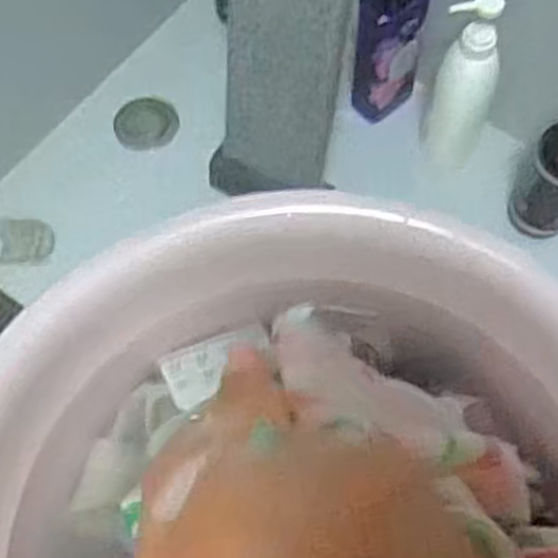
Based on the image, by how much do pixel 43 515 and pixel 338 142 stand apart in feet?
2.203

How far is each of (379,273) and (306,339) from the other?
0.289 ft

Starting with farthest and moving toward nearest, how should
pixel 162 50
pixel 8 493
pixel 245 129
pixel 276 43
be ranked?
pixel 162 50 → pixel 245 129 → pixel 276 43 → pixel 8 493

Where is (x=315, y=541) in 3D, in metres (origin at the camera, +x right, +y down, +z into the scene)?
(0.011, 0.080, 0.255)

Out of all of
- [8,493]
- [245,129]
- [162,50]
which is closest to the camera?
[8,493]

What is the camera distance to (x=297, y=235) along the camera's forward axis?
1.700ft

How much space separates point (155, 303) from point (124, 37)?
60.2cm

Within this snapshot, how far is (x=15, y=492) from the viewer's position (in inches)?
18.52

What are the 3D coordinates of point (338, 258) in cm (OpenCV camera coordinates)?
(3.7, -1.2, 52.5)

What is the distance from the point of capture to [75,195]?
103.2cm

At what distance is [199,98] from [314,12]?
352 mm

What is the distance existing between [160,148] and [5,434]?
65.3 centimetres

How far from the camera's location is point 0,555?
45.9 cm

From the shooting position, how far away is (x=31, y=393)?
1.556 feet

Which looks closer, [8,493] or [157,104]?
[8,493]

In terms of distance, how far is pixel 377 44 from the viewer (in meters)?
0.933

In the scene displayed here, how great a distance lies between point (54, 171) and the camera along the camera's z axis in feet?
3.332

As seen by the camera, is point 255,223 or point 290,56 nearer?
point 255,223

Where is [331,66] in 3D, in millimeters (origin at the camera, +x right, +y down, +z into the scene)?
(48, -193, 778)

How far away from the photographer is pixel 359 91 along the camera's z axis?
1.034m

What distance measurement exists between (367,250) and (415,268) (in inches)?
1.22

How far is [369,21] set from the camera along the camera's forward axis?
931mm

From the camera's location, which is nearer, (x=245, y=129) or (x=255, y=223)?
(x=255, y=223)
